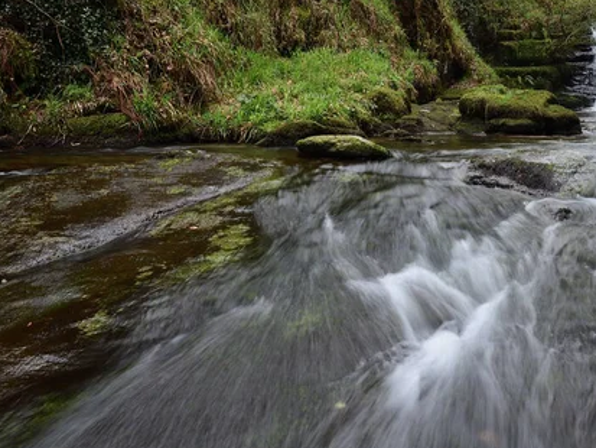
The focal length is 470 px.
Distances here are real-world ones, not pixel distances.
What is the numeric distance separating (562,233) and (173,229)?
9.82 feet

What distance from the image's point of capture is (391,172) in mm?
5449

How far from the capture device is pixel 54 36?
6677 mm

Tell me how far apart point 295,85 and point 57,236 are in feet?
18.5

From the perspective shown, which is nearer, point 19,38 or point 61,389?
point 61,389

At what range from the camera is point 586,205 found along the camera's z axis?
3976 mm

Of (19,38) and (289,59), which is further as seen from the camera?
(289,59)

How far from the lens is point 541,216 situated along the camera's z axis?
154 inches

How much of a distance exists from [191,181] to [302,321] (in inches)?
96.6

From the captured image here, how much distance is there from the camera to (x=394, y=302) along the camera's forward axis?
288 centimetres

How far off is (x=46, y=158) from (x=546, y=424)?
5.41 meters

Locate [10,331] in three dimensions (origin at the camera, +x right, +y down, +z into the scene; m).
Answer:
(-1.33, 0.50, 2.36)

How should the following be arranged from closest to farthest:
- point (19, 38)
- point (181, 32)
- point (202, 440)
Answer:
point (202, 440) < point (19, 38) < point (181, 32)

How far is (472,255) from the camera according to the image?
349 centimetres

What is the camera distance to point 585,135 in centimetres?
787

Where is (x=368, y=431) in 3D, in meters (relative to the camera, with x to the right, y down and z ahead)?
(0.30, 0.87, 2.00)

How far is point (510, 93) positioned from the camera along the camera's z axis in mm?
9727

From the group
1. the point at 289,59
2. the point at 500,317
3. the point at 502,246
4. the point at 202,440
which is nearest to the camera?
the point at 202,440

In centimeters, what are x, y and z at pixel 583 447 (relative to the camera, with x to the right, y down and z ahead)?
(118, 92, 190)

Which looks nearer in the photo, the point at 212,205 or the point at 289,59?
the point at 212,205

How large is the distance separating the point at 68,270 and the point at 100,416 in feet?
3.92

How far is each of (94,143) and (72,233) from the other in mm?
3370

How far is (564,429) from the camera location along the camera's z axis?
1985 mm
